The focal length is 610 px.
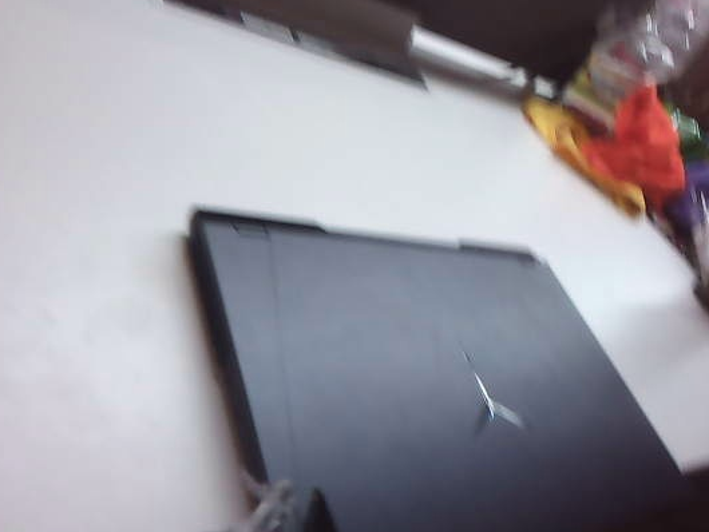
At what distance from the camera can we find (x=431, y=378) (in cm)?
41.7

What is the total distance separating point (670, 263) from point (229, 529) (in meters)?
0.774

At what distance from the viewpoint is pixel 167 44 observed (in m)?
0.570

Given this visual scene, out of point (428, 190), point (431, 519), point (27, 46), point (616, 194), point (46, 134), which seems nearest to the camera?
point (431, 519)

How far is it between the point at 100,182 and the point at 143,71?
0.157 meters

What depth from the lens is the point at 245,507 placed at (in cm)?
31.1

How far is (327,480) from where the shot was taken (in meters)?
0.323

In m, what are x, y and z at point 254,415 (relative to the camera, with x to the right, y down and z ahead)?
(-0.053, 0.080, 0.326)

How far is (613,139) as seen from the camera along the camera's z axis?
946 mm

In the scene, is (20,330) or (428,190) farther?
(428,190)

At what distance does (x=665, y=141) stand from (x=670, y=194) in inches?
3.41

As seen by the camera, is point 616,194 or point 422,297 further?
point 616,194

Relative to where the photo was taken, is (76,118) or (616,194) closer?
(76,118)

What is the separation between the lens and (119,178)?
0.423 metres

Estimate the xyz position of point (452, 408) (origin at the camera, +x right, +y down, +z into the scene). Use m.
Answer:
(0.066, 0.096, 0.408)

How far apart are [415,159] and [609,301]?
270mm

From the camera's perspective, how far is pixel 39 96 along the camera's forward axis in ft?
1.430

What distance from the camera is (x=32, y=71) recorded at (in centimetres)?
45.2

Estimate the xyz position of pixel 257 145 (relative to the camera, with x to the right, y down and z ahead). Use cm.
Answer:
(-8.5, -10.7, 53.5)

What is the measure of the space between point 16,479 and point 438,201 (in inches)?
18.35

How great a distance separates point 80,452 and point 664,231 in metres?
0.898

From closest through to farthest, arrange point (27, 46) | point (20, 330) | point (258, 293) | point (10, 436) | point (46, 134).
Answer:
point (10, 436), point (20, 330), point (258, 293), point (46, 134), point (27, 46)

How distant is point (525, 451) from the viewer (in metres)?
0.417
